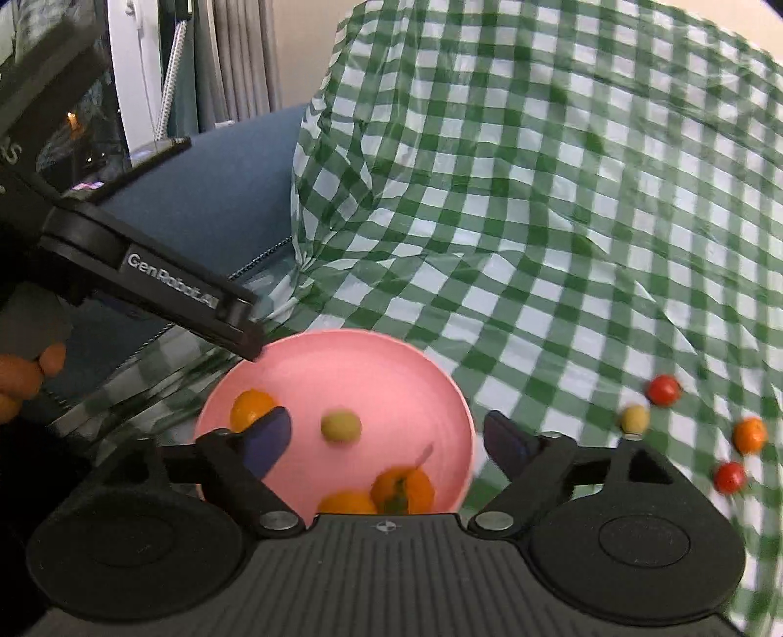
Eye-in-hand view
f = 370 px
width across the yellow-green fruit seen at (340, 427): 30 millimetres
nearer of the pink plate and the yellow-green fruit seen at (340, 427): the yellow-green fruit
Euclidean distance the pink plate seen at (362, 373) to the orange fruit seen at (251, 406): 94 millimetres
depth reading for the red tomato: 261 millimetres
